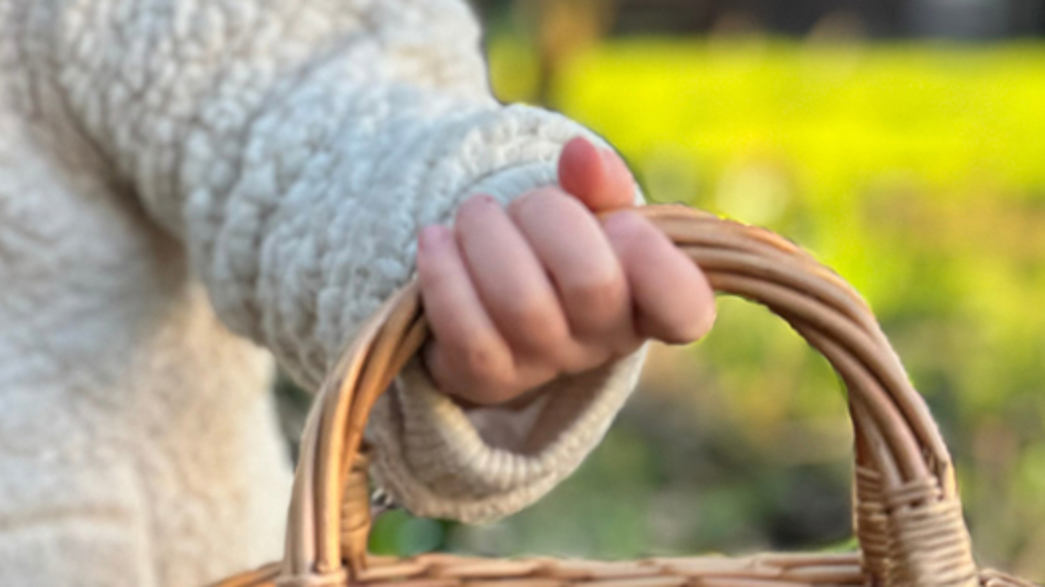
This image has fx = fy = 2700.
Tell me how far into the scene the spot at pixel (170, 184) sits, measured from the camera.
Answer: About 68.2 cm from the camera.
Has the basket handle near (730, 266) got more than 30 cm of space between it and the camera?
Answer: yes
How far does the camera sit from the spot at pixel (480, 130)?
Answer: Roughly 62.0 cm from the viewpoint.
Is the spot at pixel (576, 234) out past 40 cm from the camera?
Answer: yes
Find the depth of the spot at pixel (684, 314).
Answer: Around 54.3 cm.
